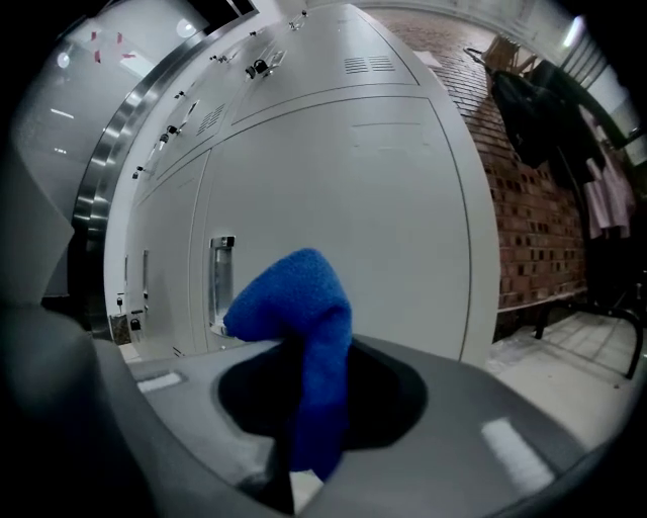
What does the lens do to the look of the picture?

It gives a wide fisheye view, with curved lines and dark corners.

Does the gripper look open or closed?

It looks closed on the blue cloth.

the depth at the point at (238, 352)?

It's roughly 6.4 centimetres from the lens.

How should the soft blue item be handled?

Hold it with a light but steady grip, since it is soft and can fold or slip.

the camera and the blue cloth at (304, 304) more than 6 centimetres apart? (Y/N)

Y.

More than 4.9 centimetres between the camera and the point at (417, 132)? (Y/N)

Y.

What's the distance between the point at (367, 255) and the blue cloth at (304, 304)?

Just about 5.6 centimetres.

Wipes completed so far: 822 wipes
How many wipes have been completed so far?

822 wipes have been completed so far.

